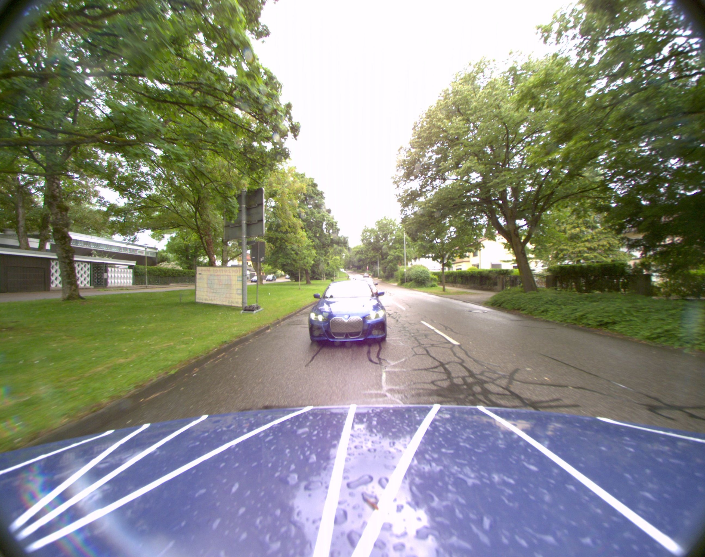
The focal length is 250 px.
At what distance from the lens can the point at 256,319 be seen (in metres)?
9.06

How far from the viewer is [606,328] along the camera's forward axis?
7105 millimetres

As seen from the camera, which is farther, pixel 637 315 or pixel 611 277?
pixel 611 277

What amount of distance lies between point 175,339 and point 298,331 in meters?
3.22

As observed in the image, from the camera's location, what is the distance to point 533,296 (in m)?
11.0

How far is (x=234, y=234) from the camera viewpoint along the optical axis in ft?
35.8

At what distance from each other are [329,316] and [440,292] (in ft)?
62.3

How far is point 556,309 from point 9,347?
1493 cm

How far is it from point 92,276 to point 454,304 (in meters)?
33.9

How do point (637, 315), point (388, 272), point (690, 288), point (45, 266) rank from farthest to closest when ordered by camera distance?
point (388, 272) → point (45, 266) → point (690, 288) → point (637, 315)

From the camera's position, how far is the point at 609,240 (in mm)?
17282

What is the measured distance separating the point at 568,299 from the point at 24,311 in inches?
799

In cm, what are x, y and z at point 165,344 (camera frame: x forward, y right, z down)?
(577, -438, 148)

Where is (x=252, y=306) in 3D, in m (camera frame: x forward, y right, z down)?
(12.36, -5.06, 1.24)

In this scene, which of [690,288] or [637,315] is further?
[690,288]

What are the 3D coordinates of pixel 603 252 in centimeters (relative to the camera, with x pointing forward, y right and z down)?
(1754, 1768, -203)

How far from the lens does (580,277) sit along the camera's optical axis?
13118 mm

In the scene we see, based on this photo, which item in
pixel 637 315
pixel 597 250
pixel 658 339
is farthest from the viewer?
pixel 597 250

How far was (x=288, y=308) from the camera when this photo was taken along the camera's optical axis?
12096 millimetres

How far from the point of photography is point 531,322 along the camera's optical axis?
9636 mm

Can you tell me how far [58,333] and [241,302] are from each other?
196 inches

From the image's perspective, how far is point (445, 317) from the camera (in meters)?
9.55
